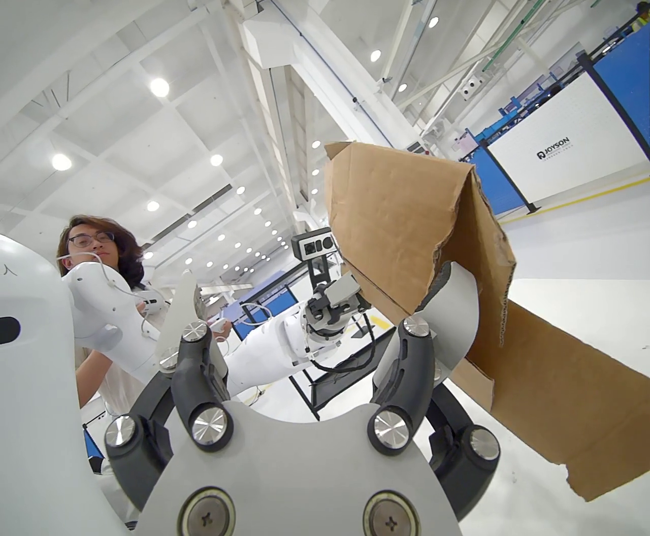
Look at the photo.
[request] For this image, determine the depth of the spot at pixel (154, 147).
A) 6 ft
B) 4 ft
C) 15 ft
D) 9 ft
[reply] D
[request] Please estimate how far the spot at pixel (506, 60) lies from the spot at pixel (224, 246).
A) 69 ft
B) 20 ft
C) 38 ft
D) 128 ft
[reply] B
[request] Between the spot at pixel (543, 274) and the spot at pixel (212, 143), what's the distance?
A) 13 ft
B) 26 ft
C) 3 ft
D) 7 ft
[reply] A
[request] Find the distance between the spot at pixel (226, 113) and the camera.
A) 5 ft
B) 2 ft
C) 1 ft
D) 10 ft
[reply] D
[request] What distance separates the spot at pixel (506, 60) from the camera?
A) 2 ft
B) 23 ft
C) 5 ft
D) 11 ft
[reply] D
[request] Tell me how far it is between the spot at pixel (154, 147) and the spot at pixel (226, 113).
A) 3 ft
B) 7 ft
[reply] A
